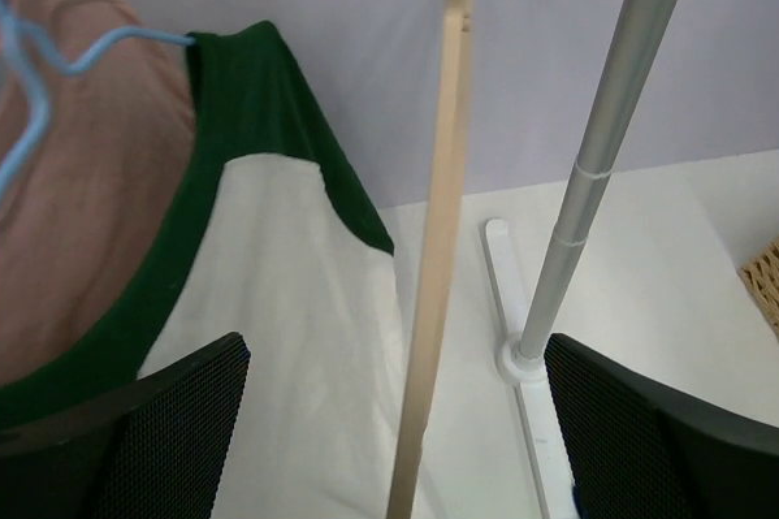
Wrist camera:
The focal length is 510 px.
The approach depth from the fingertips to the pink garment seen at (79, 216) is about 0.102 m.
In the left-right direction, the pink garment seen at (79, 216) is displaced from the claw by 0.158 m left.
